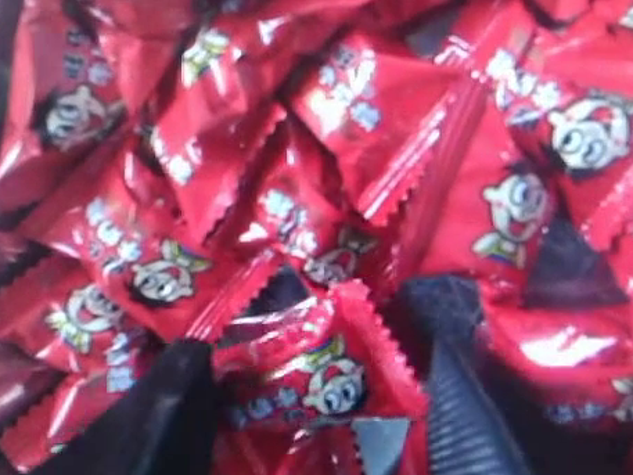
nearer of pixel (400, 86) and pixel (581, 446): Pixel (581, 446).
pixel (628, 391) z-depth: 0.108 meters.
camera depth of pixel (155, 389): 0.096 meters.
